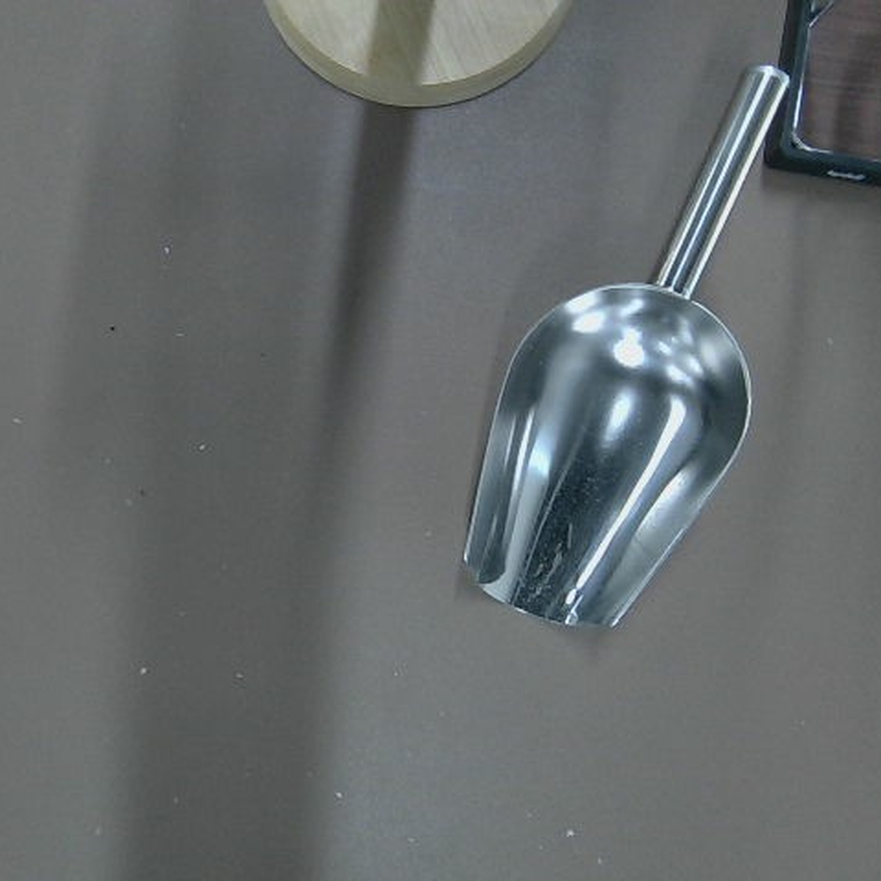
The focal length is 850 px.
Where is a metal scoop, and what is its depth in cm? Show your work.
Pixel: (606, 468)
Endpoints: (578, 296), (751, 407)
Size in the image = √((751 - 578)² + (407 - 296)²) = 206 px
Actual size ≈ 8.4 cm
Distance = focal length · actual size / size in the image = 850 · 8.4 / 206 = 34.7 cm
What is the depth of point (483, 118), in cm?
39.0
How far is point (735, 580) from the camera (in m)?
0.379
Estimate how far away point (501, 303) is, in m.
0.387
